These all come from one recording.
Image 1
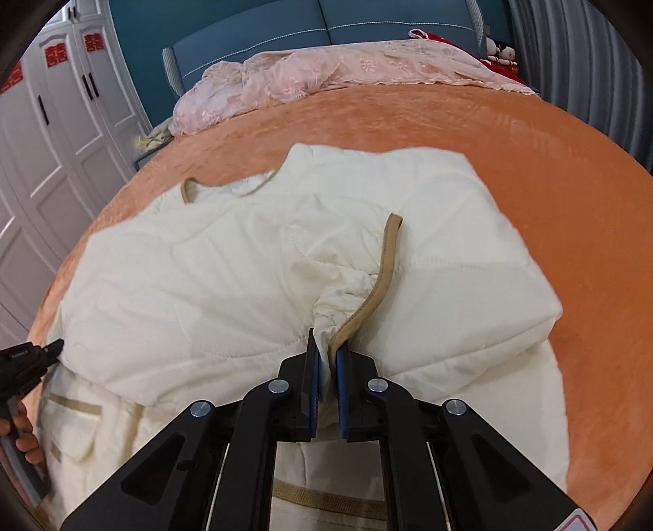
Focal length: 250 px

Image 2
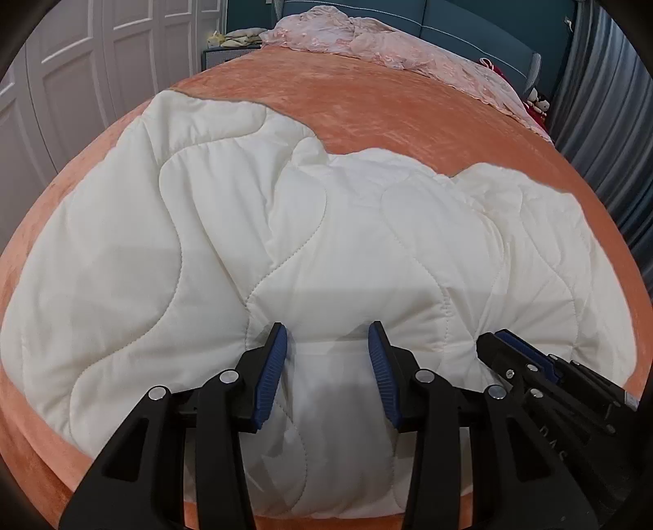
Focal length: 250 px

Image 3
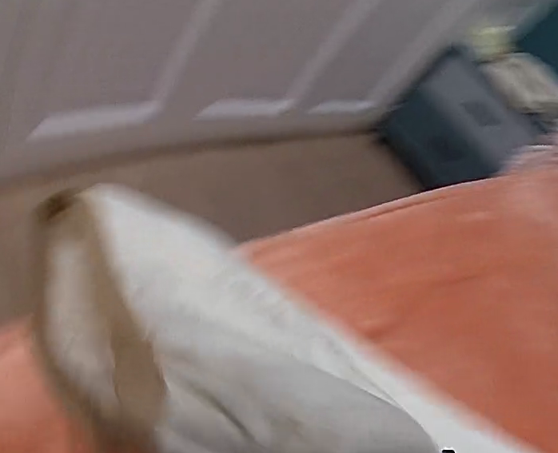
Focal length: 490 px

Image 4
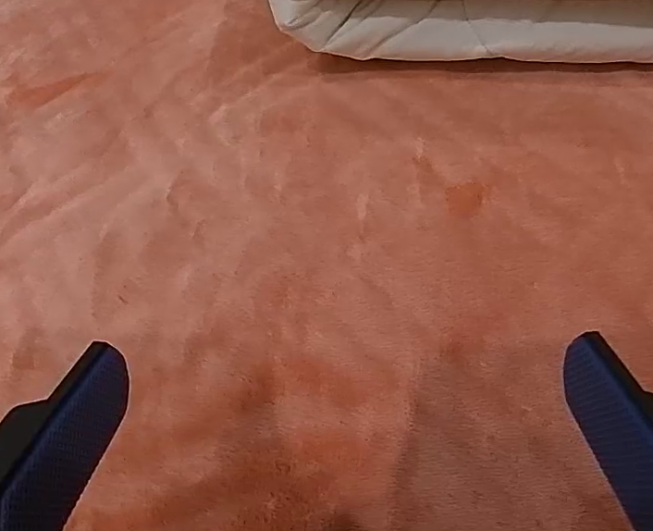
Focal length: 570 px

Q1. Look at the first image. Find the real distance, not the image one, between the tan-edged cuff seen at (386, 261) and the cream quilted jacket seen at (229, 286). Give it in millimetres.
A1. I'd say 96 mm.

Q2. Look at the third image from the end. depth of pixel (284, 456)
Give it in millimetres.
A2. Somewhere near 83 mm.

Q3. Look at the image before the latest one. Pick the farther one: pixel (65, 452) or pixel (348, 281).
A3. It's pixel (348, 281).

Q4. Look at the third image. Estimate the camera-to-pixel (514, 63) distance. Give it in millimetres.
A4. Its depth is about 1389 mm.

